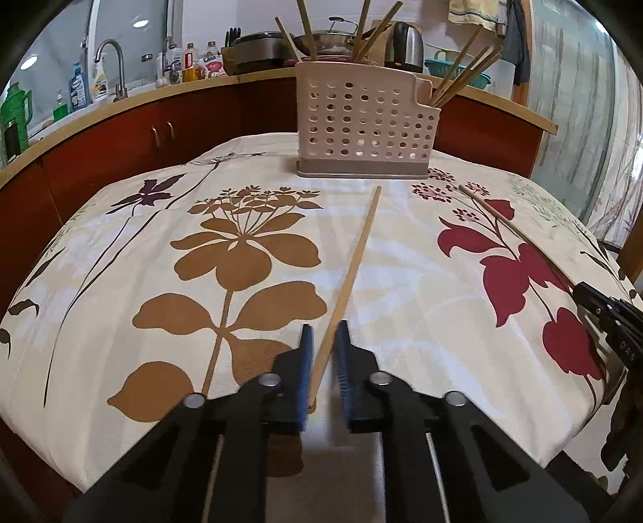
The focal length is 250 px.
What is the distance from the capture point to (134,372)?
104 mm

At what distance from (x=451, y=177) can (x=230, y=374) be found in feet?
1.274

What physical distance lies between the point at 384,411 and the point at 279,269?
0.124m

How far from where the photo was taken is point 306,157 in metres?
0.281

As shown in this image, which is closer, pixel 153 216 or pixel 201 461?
pixel 201 461

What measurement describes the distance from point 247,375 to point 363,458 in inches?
2.77

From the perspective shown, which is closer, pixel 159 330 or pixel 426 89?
pixel 159 330

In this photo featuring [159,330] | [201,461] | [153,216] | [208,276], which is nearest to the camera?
[201,461]

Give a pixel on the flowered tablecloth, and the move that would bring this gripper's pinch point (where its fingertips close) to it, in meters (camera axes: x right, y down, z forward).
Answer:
(121, 258), offset (-0.193, -0.047, 0.046)

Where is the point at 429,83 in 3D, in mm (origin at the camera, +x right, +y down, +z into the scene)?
(151, -265, 251)

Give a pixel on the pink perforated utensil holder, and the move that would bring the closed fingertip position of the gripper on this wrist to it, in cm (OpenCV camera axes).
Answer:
[364, 121], offset (4.9, -21.1, 12.0)

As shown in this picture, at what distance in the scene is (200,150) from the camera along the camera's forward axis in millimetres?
737

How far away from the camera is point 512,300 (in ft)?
0.496

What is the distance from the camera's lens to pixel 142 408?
0.090 meters

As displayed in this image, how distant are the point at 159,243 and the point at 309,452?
0.207m

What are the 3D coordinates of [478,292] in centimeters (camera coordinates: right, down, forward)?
(11.6, 1.6, 15.7)

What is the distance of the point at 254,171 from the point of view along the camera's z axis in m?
0.311

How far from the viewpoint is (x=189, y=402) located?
0.064m

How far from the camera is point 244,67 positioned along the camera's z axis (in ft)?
2.578
